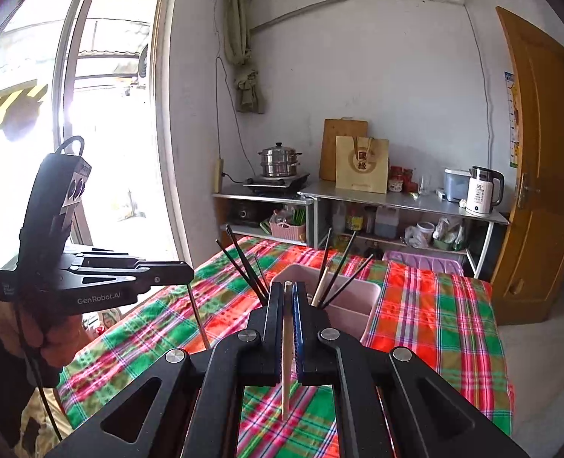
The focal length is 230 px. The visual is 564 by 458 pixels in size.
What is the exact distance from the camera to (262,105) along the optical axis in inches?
65.99

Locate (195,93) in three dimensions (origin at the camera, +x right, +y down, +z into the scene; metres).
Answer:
(-0.567, -0.886, 1.249)

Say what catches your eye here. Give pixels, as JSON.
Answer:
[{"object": "pale wooden chopstick", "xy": [287, 355]}, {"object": "thin dark metal chopstick", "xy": [197, 317]}]

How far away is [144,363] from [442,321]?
587 mm

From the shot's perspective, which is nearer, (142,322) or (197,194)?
(142,322)

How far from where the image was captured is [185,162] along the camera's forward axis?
1344mm

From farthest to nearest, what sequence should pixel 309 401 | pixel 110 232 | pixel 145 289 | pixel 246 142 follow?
pixel 110 232
pixel 246 142
pixel 309 401
pixel 145 289

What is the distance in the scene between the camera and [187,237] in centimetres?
148.0

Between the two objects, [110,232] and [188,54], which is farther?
[110,232]

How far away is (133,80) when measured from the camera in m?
2.19

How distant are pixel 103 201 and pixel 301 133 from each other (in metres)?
2.70

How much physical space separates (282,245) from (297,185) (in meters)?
0.82

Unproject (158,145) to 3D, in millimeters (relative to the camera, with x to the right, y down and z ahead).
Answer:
(-766, -517, 1225)

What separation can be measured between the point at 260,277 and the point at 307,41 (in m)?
1.72

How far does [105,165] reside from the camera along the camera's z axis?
230.7 cm

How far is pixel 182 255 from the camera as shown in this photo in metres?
1.55

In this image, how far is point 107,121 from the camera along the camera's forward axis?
2.15 m

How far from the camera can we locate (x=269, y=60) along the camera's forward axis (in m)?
1.50
